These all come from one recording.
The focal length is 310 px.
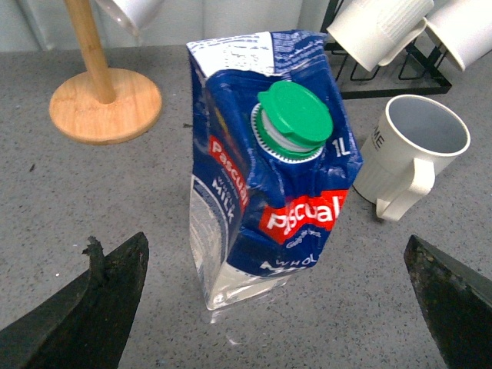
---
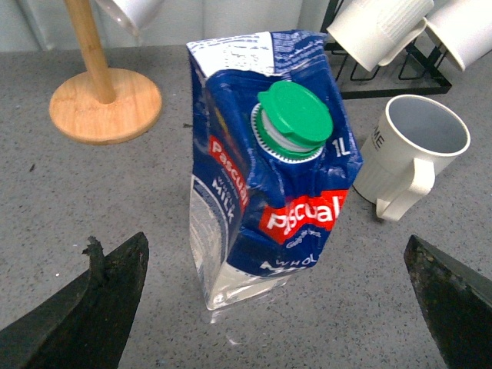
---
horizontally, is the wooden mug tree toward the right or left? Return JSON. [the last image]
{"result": "left"}
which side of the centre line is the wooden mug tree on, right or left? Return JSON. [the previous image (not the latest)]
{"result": "left"}
